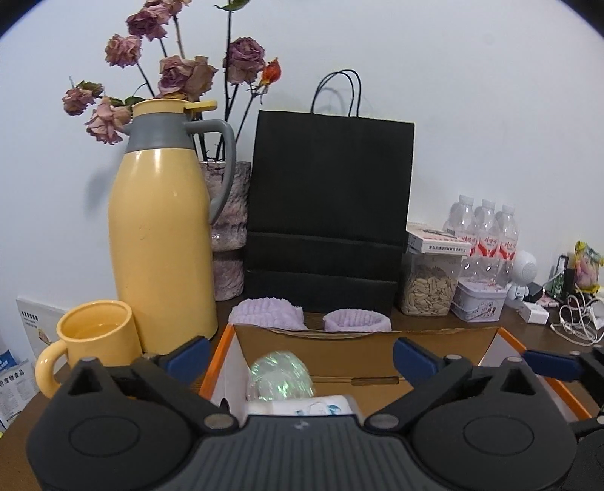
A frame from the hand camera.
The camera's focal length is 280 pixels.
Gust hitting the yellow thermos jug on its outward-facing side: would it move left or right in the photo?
right

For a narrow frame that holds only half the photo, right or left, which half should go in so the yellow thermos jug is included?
left

